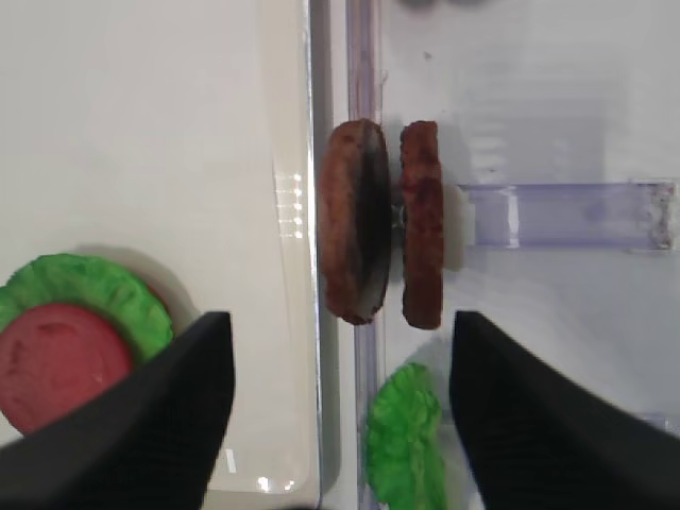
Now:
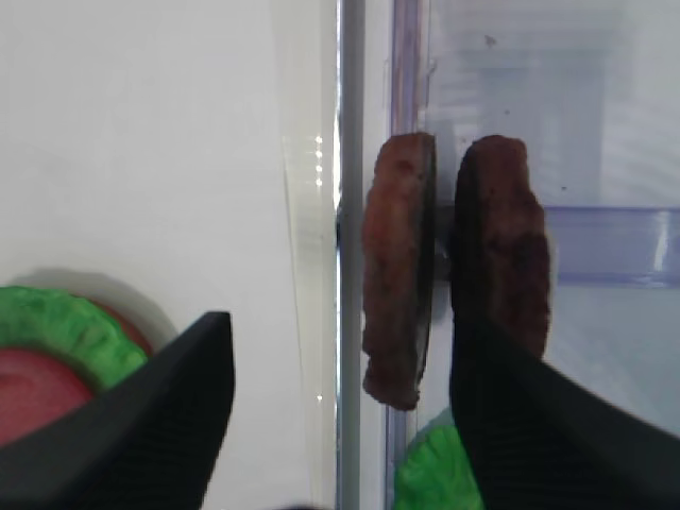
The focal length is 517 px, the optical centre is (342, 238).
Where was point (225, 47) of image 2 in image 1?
[226, 67]
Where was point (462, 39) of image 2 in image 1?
[406, 56]
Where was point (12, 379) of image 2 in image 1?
[59, 327]
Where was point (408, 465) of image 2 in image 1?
[378, 403]
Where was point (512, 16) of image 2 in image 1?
[443, 37]
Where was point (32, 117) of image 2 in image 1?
[78, 125]
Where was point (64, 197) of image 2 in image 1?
[101, 187]
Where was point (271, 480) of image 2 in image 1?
[266, 420]
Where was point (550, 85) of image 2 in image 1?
[476, 89]
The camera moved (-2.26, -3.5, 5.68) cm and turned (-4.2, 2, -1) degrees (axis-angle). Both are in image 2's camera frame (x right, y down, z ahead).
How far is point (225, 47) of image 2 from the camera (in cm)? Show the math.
In image 1: (226, 67)
Lens distortion: small
Corrected for the turn = (226, 67) rotated by (4.2, -2, 1) degrees = (207, 20)
Disparity in y = 20 - 47 = -27 px
Pixels from centre = 20 - 238 = -218 px
Depth = (focal length × move down - pixels from centre × move ahead) / disparity = (517 × (-3.5) - (-218) × 5.68) / (-27) = (-1809.5 - (-1238.24)) / (-27) = -571.26 / (-27) = 21.2 cm
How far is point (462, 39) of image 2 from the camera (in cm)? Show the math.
In image 1: (406, 56)
Lens distortion: small
Corrected for the turn = (406, 56) rotated by (4.2, -2, 1) degrees = (393, 14)
Disparity in x = 393 - 462 = -69 px
Pixels from centre = 393 - 342 = 51 px
Depth = (focal length × move right - pixels from centre × move ahead) / disparity = (517 × (-2.26) - 51 × 5.68) / (-69) = (-1168.42 - 289.68) / (-69) = -1458.1 / (-69) = 21.1 cm
